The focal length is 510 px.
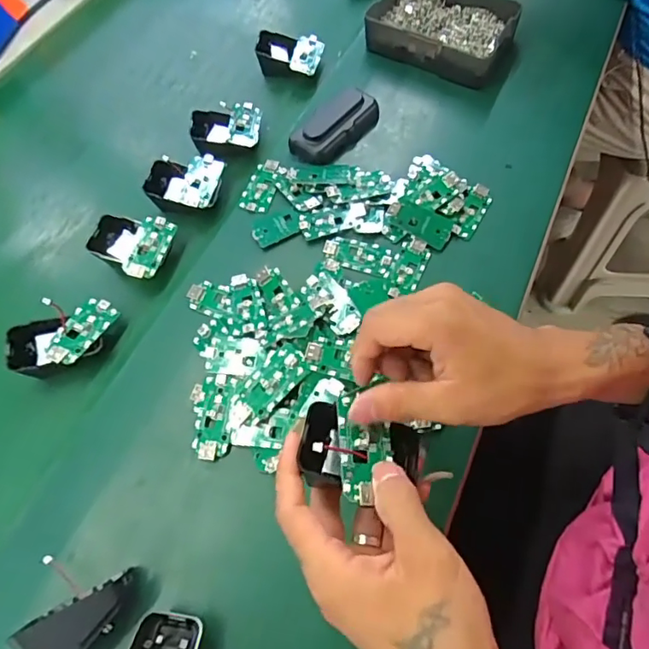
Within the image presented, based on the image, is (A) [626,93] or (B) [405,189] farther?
(A) [626,93]

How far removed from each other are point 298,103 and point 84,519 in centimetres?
45.8

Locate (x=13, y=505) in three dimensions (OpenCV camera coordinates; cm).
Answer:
(-23.8, 13.6, 44.7)

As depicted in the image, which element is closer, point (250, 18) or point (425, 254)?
point (425, 254)

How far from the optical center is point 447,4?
1.950 ft

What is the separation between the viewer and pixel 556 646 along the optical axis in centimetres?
48.5

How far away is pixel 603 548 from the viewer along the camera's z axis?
1.502ft

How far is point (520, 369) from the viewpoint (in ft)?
0.927

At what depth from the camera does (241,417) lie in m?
0.423

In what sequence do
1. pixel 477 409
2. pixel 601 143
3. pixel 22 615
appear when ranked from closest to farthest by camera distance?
pixel 477 409
pixel 22 615
pixel 601 143

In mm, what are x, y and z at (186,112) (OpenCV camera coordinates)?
(-166, -261, 617)

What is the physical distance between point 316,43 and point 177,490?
0.509 meters

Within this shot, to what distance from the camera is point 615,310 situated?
3.922 ft

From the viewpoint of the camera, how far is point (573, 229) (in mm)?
1057

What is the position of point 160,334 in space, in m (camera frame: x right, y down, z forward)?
(-0.144, 0.005, 0.482)

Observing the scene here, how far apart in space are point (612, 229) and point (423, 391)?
0.838 meters

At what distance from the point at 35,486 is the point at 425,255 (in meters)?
0.375

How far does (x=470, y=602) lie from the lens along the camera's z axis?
0.809 ft

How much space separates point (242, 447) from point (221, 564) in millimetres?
82

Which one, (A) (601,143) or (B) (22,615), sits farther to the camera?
(A) (601,143)

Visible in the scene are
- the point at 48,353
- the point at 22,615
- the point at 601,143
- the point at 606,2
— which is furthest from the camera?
the point at 601,143

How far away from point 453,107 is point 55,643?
0.580 meters

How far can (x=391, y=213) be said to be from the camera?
48.5 cm
